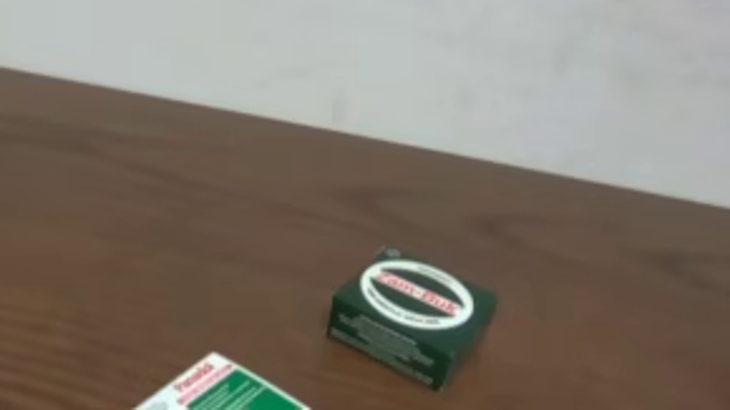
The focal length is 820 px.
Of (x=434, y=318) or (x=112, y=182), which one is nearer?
(x=434, y=318)

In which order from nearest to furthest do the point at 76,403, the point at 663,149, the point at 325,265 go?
the point at 76,403 < the point at 325,265 < the point at 663,149

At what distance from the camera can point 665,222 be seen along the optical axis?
58.4cm

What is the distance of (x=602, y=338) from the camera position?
0.446 m

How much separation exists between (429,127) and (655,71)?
154mm

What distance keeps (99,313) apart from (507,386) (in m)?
0.199

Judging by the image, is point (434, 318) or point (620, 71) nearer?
point (434, 318)

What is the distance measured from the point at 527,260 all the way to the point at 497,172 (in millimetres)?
117

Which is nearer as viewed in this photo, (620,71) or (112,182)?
(112,182)

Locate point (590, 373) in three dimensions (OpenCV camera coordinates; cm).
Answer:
(11.0, 8.4, 41.7)

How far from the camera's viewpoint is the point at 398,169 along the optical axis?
23.02 inches

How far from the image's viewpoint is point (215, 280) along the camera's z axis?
427mm

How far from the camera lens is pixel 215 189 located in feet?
1.685

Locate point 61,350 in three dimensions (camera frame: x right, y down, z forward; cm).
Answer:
(-13.8, 6.6, 35.5)

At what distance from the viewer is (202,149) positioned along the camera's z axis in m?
0.562

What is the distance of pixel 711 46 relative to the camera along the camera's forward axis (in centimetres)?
57.1

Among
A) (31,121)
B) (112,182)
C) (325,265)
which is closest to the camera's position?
(325,265)

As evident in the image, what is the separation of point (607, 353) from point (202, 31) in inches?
14.04

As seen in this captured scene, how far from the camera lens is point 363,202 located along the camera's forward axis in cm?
53.4

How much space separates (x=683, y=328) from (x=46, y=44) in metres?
0.484

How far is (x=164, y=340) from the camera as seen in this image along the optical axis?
1.236 ft

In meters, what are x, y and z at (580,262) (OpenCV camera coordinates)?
(0.128, 0.036, 0.513)

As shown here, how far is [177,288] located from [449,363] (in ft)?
0.473
